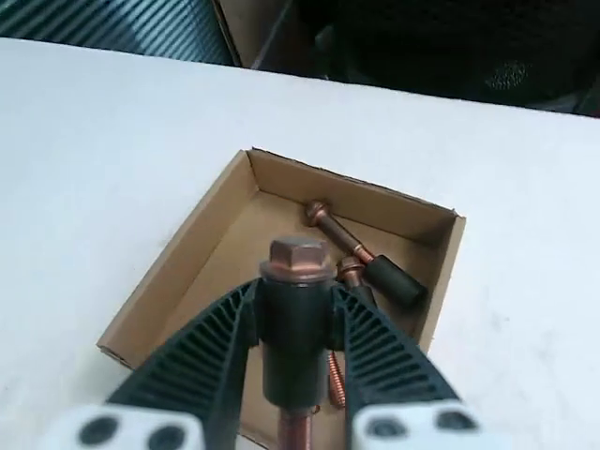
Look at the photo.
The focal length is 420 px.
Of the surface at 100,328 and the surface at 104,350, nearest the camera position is the surface at 104,350.
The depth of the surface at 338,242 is 293 millimetres.
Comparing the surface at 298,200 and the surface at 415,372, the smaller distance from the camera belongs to the surface at 415,372.
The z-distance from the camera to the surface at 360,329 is 105 millimetres.
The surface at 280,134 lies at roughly 376 millimetres from the camera.
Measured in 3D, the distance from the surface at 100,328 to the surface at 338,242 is 166 millimetres.
